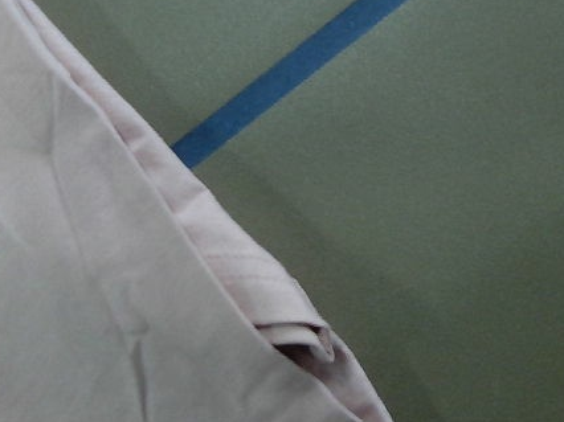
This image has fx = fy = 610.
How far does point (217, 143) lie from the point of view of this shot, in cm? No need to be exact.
around 19 cm
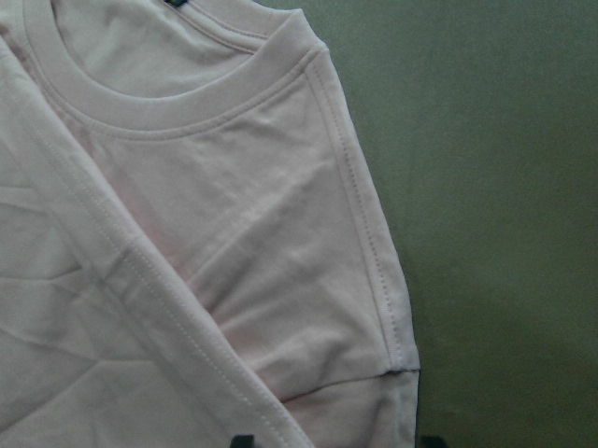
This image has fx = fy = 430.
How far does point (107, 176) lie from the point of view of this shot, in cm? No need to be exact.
around 20 cm
